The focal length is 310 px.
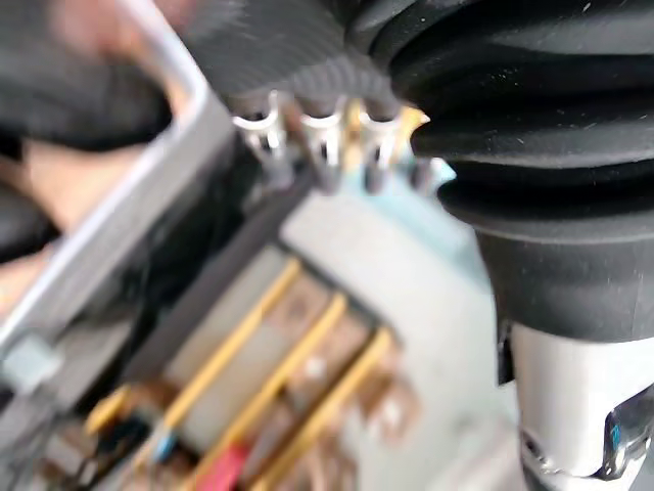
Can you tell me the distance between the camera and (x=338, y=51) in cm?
6.8

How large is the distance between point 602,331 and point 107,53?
15.11 inches

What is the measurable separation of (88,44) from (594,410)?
389 millimetres

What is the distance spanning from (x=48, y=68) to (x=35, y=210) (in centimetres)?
17.2

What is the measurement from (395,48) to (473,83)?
0.017 m

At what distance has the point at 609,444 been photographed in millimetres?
105

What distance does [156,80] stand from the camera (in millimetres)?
339

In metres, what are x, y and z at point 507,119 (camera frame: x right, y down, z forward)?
(0.028, -0.022, 0.051)

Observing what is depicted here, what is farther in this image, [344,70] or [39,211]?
[39,211]

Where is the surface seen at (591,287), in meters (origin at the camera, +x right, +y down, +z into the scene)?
(0.052, 0.007, 0.064)

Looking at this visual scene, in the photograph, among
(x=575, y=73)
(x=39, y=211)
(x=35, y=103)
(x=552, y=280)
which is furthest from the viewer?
(x=39, y=211)

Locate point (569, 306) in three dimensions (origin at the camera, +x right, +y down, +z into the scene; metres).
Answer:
(0.052, 0.011, 0.069)

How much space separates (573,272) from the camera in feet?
0.210

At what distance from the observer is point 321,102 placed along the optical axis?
9.5 centimetres

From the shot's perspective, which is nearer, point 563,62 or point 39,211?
point 563,62

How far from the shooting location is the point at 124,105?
0.323 meters

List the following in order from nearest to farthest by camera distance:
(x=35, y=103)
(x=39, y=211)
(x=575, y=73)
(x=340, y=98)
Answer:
(x=575, y=73)
(x=340, y=98)
(x=35, y=103)
(x=39, y=211)

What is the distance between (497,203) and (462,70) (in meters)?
0.026

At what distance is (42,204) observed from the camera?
0.346 meters

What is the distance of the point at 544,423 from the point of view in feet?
0.345

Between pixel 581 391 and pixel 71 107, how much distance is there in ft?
1.306

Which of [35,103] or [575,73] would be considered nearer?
[575,73]

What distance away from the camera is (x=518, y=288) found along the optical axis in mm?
77
